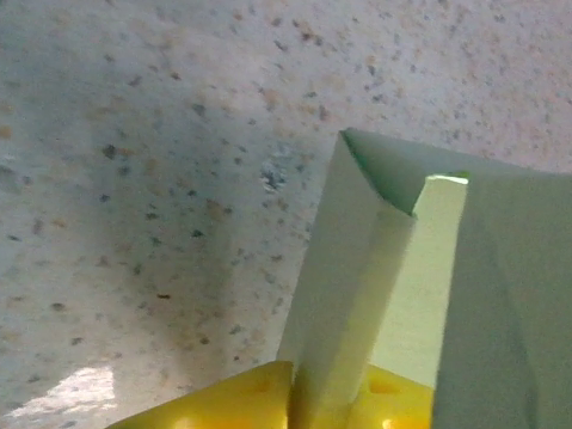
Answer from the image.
Operator: Find the depth of point column 564, row 154.
Robot: In camera coordinates, point column 564, row 154 has a depth of 244mm.
Operator: Find the depth of point column 363, row 295.
Robot: In camera coordinates, point column 363, row 295 has a depth of 65mm.
Operator: Find the depth of the paper box at column 346, row 288.
Robot: In camera coordinates, the paper box at column 346, row 288 has a depth of 69mm.
